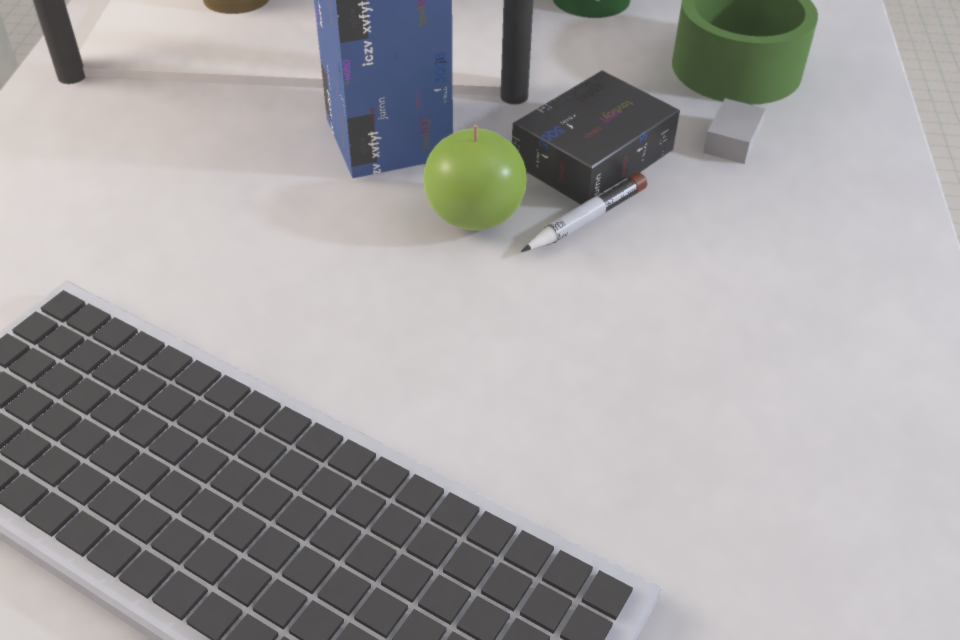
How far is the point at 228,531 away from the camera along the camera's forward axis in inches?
18.03

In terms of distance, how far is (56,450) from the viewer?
19.20 inches

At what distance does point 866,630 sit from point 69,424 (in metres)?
0.374

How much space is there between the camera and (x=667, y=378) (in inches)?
21.53

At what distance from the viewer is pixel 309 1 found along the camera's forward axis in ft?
2.630

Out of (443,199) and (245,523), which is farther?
(443,199)

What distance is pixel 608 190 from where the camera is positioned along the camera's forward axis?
638 millimetres

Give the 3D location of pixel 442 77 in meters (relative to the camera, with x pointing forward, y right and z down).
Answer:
(0.631, -0.023, -0.146)

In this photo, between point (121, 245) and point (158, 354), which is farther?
point (121, 245)

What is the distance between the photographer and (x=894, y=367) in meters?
0.554

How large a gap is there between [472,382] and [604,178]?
0.563 ft

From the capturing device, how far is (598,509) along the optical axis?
48.9cm

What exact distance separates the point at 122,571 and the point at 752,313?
13.81 inches

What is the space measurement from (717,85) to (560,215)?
171mm

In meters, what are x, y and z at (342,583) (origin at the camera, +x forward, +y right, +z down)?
(0.441, -0.058, 0.111)

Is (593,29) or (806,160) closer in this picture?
(806,160)

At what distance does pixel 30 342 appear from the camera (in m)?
0.539
